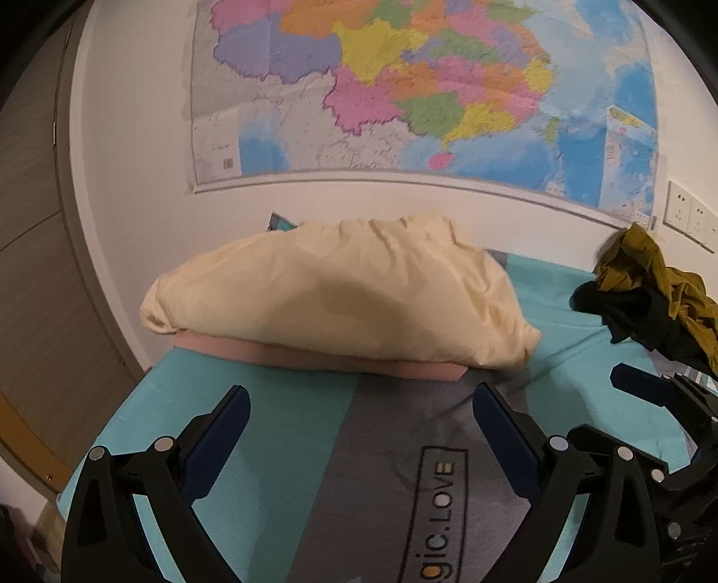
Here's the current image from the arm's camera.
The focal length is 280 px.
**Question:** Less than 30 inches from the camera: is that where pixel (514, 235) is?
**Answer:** yes

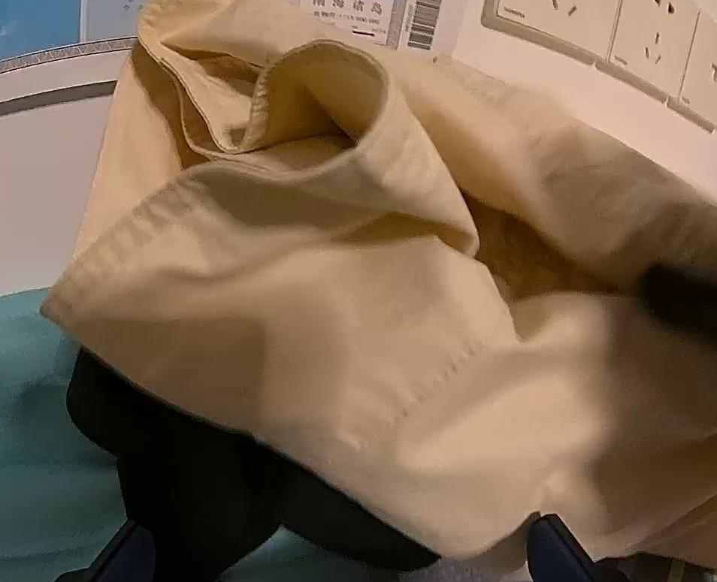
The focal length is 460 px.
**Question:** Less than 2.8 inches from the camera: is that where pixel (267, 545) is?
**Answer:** no

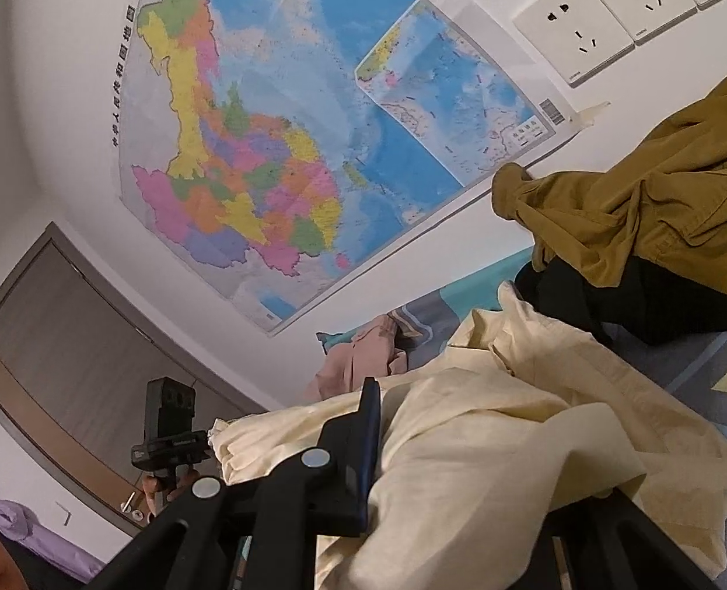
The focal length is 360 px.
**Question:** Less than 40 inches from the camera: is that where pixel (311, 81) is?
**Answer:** yes

